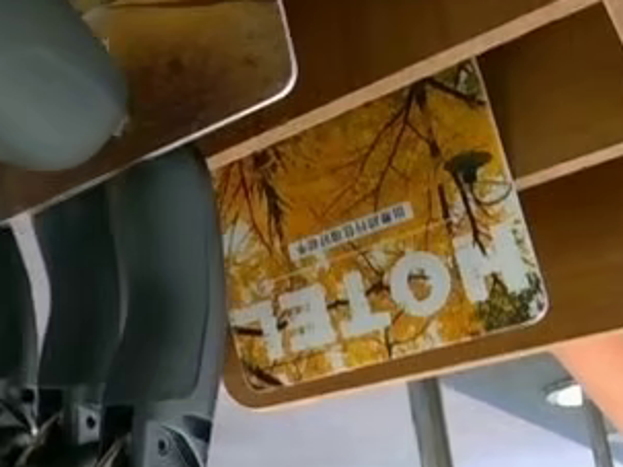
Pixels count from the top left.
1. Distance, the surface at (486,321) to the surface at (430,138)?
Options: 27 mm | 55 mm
27 mm
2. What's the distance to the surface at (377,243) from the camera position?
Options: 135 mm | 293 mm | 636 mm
135 mm
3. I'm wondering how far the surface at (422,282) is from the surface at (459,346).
11 mm.
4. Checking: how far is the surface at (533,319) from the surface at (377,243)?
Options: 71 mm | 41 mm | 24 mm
24 mm
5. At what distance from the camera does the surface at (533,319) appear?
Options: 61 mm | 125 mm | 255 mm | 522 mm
125 mm
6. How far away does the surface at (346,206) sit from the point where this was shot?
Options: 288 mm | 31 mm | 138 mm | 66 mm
138 mm
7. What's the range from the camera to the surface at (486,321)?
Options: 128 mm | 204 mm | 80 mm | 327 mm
128 mm
